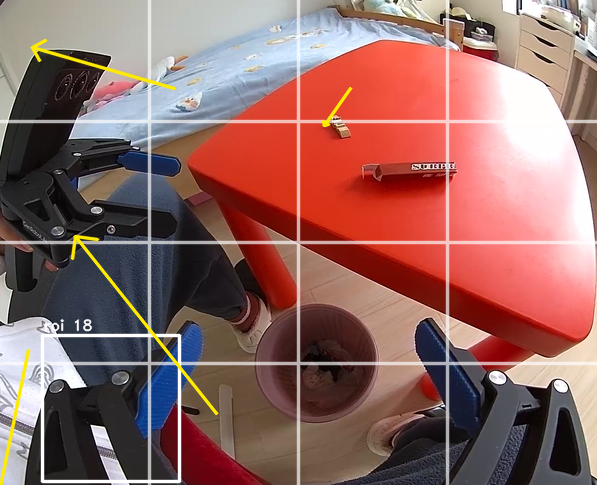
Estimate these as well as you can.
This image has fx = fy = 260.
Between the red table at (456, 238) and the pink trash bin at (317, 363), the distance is 48.2 cm.
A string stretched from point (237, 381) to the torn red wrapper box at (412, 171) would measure 62.4 cm.
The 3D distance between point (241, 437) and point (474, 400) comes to 65.5 cm.
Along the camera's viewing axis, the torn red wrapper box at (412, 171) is 21.7 cm out.
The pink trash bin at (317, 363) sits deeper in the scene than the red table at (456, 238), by 38.0 cm.
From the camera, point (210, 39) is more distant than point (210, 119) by 60.2 cm.
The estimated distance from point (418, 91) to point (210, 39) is 162.3 cm.
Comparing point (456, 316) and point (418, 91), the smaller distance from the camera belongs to point (456, 316).
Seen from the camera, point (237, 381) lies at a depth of 59.7 cm.
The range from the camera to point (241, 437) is 50.7 cm.
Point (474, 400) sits 5.6 cm from the camera.
